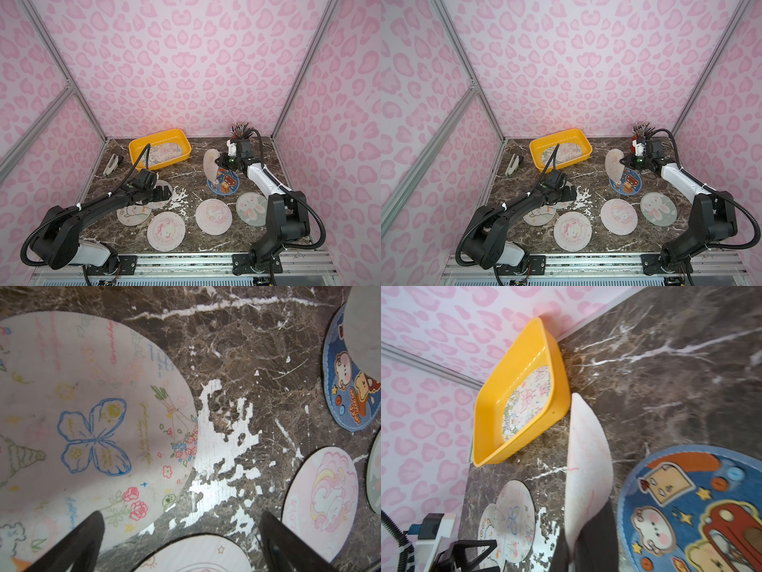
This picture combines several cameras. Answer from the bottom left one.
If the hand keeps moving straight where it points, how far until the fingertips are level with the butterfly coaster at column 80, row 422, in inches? 2
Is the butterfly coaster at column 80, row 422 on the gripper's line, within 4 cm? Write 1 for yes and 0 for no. 0
